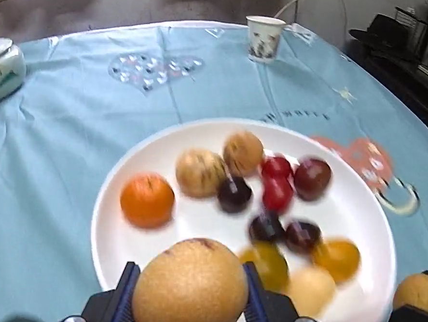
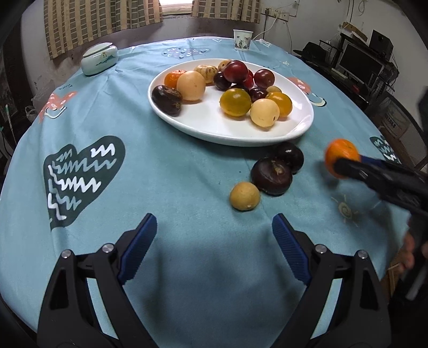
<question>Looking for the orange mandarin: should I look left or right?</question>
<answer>Right.</answer>
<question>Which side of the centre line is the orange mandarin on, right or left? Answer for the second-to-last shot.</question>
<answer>Left.</answer>
